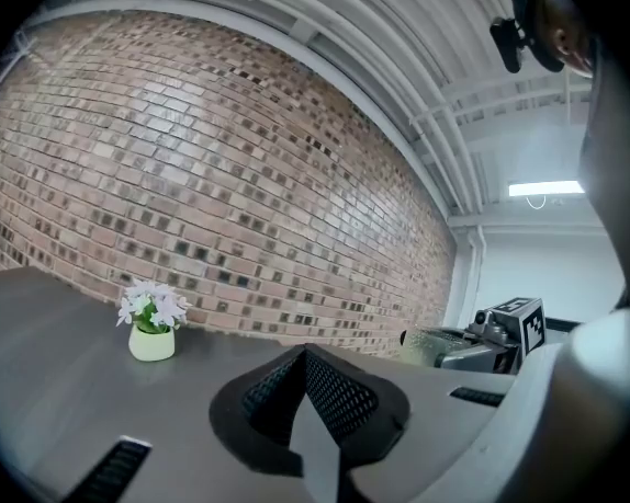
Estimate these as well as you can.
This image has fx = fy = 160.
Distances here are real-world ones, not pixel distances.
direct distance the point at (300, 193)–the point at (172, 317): 70.0 centimetres
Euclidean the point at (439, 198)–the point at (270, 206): 229.2 centimetres
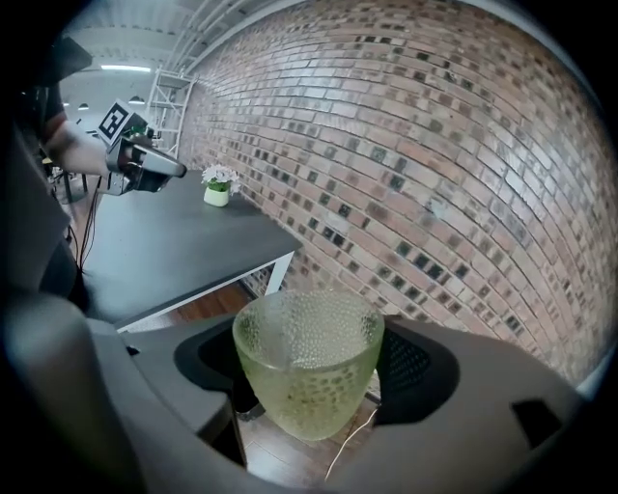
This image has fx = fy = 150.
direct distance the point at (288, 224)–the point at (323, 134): 44.6 centimetres
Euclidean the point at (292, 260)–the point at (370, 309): 69.9 centimetres
